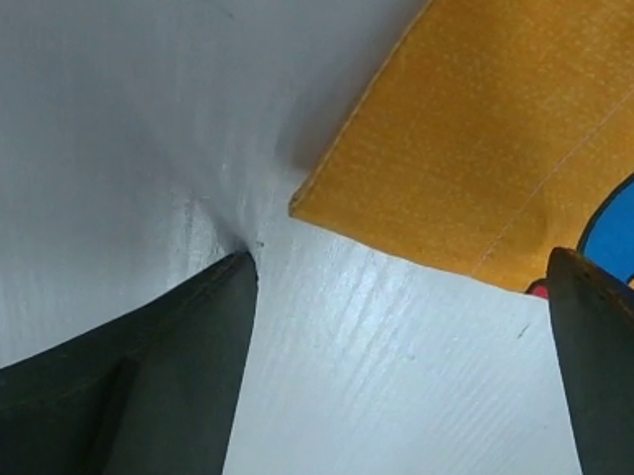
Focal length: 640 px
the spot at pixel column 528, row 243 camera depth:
5.9 inches.
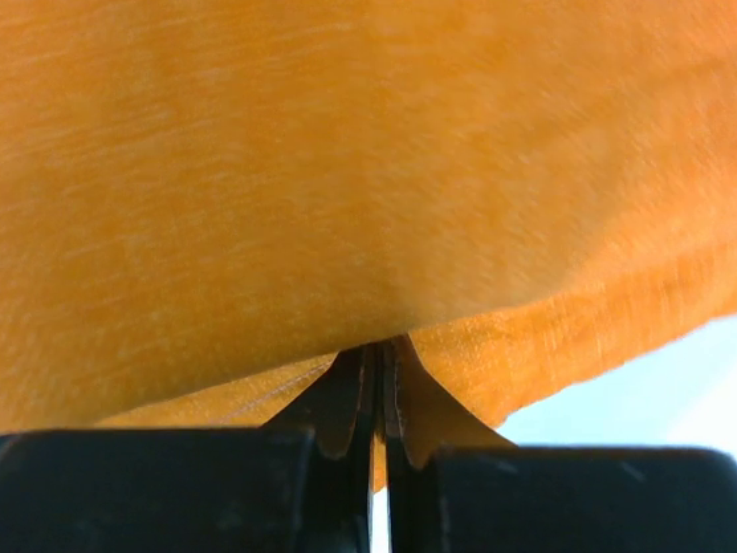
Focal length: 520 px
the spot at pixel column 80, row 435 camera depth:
1.4 inches.
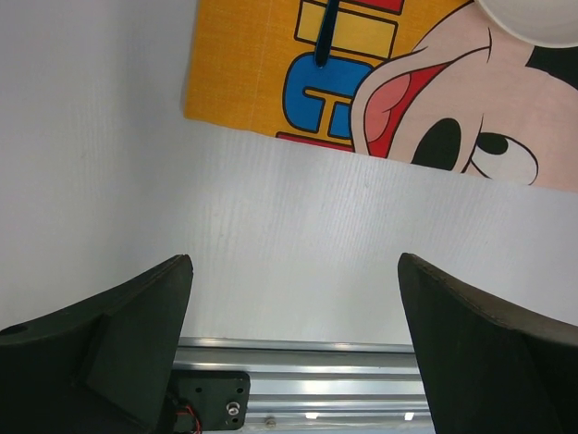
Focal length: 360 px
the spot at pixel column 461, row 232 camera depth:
13.5 inches.
